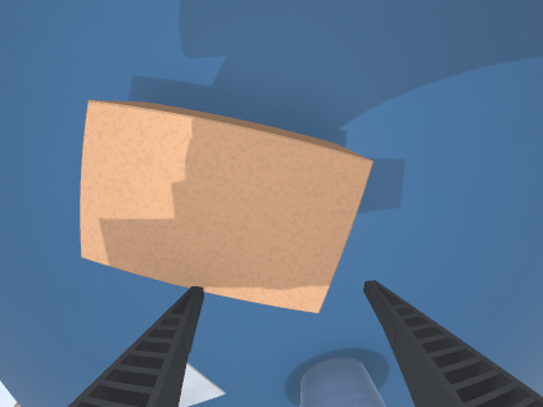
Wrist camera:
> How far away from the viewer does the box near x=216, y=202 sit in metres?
0.111 m or so.
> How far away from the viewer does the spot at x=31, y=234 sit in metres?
0.188 m or so.
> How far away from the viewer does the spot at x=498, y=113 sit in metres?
0.167 m or so.
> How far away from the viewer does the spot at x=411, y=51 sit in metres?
0.156 m or so.
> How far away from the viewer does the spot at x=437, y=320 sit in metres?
0.221 m or so.
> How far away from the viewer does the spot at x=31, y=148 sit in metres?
0.167 m or so.
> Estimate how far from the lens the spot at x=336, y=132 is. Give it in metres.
I'd estimate 0.172 m.
